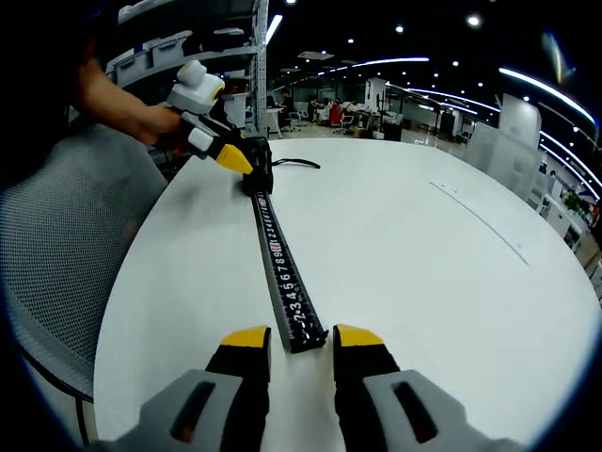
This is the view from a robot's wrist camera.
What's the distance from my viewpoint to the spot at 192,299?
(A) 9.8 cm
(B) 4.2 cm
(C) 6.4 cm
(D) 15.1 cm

(D) 15.1 cm

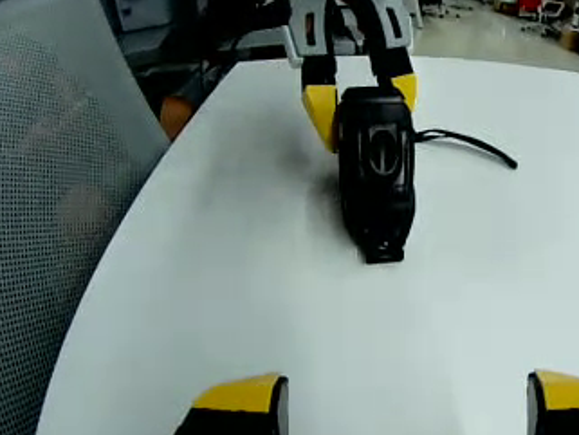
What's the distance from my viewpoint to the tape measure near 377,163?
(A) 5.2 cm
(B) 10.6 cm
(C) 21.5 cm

(C) 21.5 cm

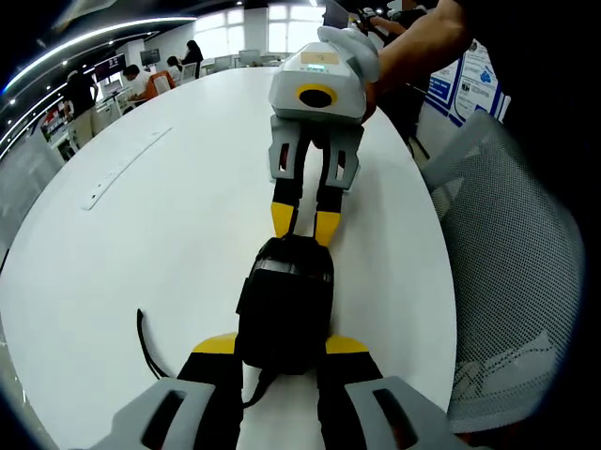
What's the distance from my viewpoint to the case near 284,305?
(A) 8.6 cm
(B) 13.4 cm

(A) 8.6 cm

